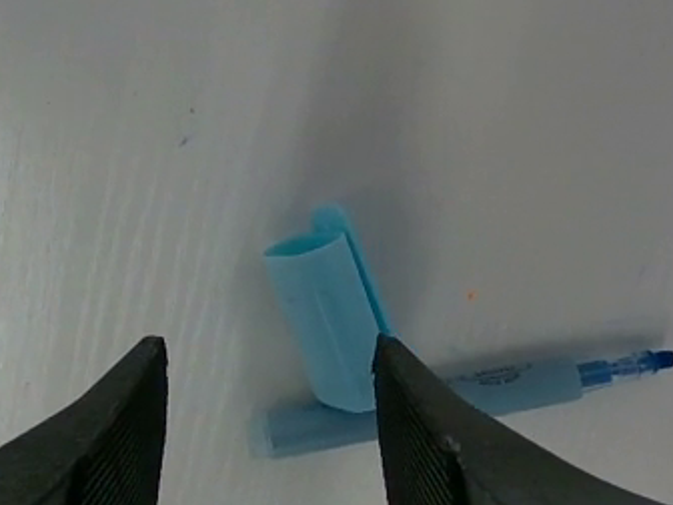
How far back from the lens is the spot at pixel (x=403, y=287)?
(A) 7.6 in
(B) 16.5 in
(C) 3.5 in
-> A
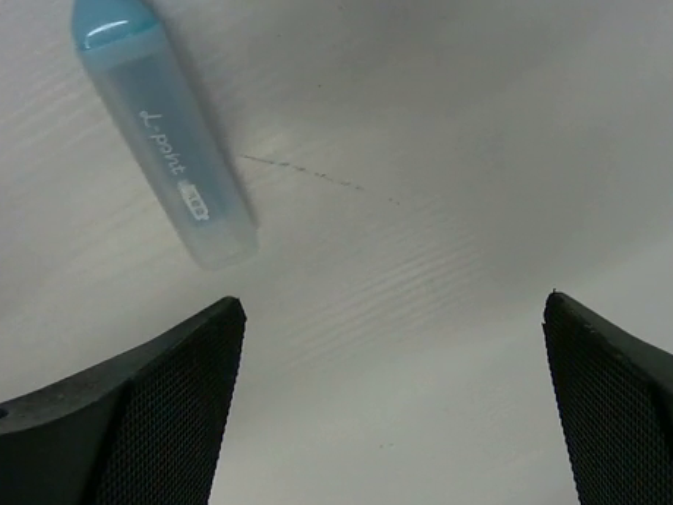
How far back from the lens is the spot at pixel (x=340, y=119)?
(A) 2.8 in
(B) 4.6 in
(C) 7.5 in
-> C
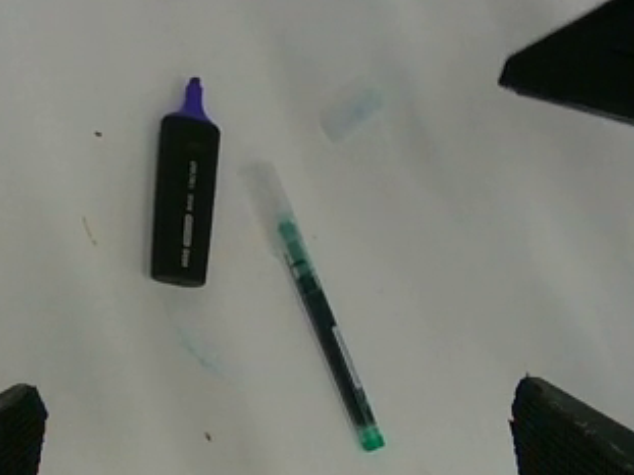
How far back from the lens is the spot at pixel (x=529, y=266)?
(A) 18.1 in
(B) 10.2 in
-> A
